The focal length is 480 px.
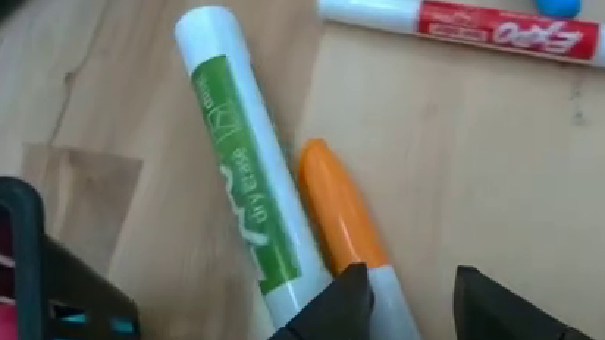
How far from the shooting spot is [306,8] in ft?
0.47

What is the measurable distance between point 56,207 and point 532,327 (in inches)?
4.99

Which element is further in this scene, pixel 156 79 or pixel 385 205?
pixel 156 79

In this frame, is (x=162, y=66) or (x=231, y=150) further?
(x=162, y=66)

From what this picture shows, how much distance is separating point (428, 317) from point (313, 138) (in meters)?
0.05

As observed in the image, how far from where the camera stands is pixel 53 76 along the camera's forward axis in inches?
6.16

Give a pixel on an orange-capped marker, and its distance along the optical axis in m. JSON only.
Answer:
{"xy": [338, 217], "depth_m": 0.113}

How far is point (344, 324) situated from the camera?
0.241ft

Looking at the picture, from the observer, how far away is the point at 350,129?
0.13 meters

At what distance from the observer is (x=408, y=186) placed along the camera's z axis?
0.12 metres

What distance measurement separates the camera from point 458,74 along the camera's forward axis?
0.12m

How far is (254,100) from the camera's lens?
12.3 cm

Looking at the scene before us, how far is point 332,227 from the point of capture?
0.11 m

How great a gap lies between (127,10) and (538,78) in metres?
0.12

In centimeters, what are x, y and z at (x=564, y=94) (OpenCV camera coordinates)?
(6.8, -2.0, 11.7)

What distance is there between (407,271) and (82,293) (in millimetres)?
69

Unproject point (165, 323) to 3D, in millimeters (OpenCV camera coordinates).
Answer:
(-34, 39, 122)
